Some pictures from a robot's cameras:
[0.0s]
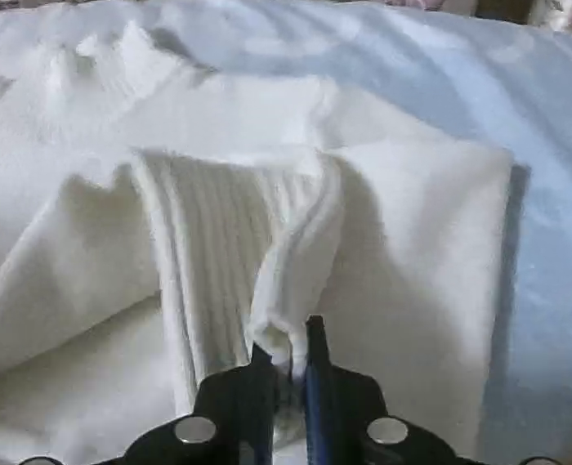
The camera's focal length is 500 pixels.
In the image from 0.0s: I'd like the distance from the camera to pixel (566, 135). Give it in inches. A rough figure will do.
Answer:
8 in
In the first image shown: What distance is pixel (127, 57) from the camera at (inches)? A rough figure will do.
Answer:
9 in
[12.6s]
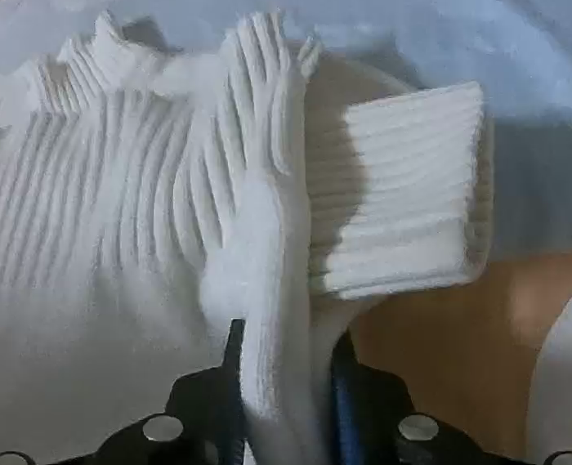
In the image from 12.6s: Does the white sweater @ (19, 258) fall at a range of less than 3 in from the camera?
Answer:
Nope
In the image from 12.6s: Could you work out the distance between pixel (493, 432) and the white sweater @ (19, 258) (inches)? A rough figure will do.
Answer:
6 in
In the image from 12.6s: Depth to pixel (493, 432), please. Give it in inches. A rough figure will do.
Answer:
5 in
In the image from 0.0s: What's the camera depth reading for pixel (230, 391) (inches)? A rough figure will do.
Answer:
4 in
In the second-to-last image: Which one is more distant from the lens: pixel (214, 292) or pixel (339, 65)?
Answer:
Pixel (339, 65)
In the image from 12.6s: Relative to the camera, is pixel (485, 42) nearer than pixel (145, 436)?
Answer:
Nope
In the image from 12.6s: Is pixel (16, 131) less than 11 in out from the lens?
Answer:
Yep
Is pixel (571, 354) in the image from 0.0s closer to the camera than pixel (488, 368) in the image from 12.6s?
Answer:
Nope
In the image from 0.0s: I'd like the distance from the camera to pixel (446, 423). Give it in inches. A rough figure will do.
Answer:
5 in
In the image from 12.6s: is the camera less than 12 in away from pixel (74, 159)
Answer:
Yep
